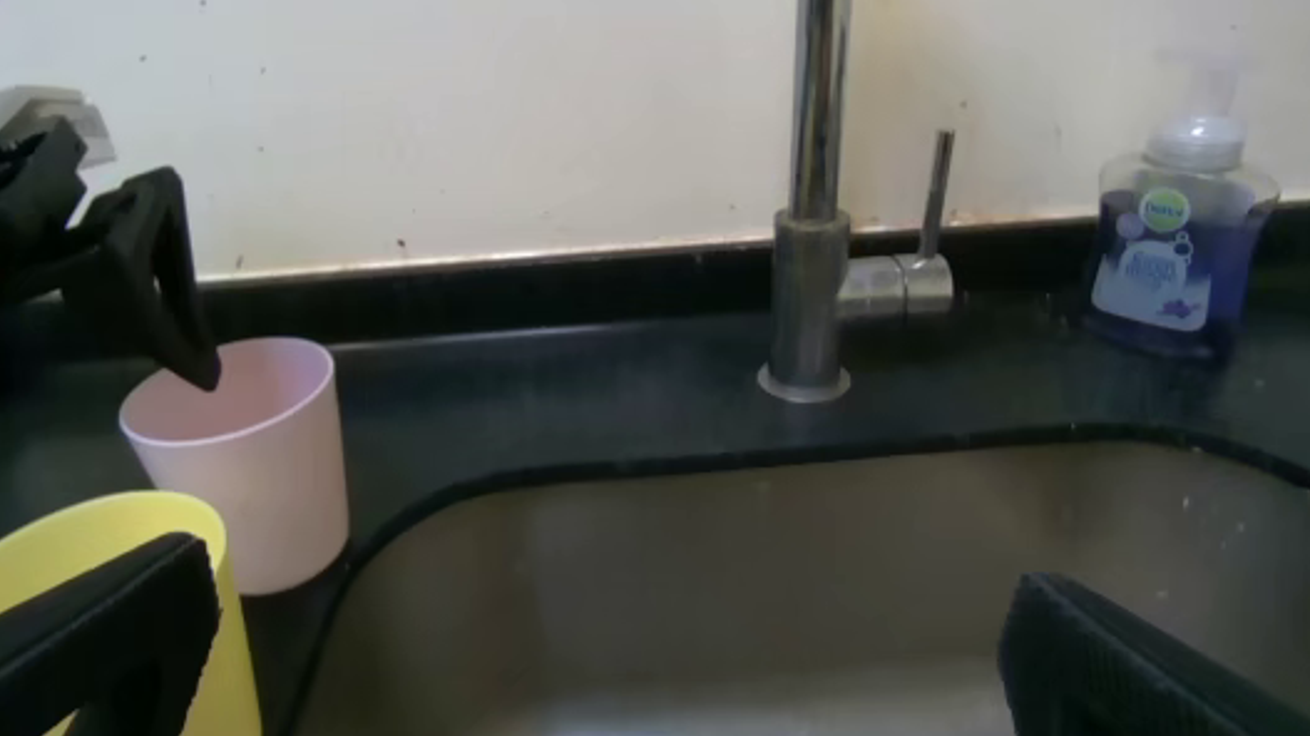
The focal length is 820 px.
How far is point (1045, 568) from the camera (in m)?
0.432
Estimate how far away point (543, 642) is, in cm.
43.0
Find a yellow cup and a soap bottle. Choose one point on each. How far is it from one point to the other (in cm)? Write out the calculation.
Yellow cup: pixel (100, 528), depth: about 25.3 cm
Soap bottle: pixel (1189, 202), depth: about 42.5 cm
Gap in the image plane: about 48.1 cm
Depth gap = 42.5 - 25.3 = 17.2 cm
Distance = sqrt(gap in the image plane^2 + depth gap^2) = sqrt(48.1^2 + 17.2^2) = 51.1 cm
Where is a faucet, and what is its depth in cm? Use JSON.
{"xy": [829, 289], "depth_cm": 41.4}
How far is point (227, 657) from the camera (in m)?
0.236
